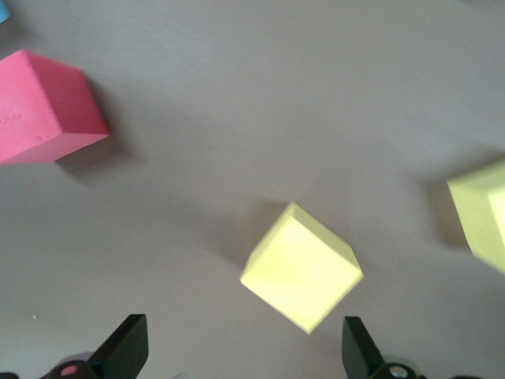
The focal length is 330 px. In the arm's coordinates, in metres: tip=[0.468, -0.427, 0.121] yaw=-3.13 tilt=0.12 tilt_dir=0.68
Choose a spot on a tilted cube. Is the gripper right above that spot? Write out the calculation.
Tilted cube: pixel (301, 268)
Spot straight below the gripper: (259, 283)
Gap right in the picture ≈ 0.028 m
Gap up in the picture ≈ 0.013 m
Picture right, in the arm's axes = (cos(yaw), sin(yaw)) = (cos(-3.13), sin(-3.13)) = (-1.000, -0.012)
Picture up, in the arm's axes = (-sin(yaw), cos(yaw)) = (0.012, -1.000)
Move = gap right * picture right + gap up * picture up = 0.028 * (-1.000, -0.012) + 0.013 * (0.012, -1.000) = (-0.028, -0.013) m
Goal = tip + move = (0.468, -0.427) + (-0.028, -0.013) = (0.440, -0.440) m
Length of the move = sqrt((-0.028)^2 + (-0.013)^2) = 0.031 m
Lined up (within 0.02 m)? 0.031 >= 0.02, so no
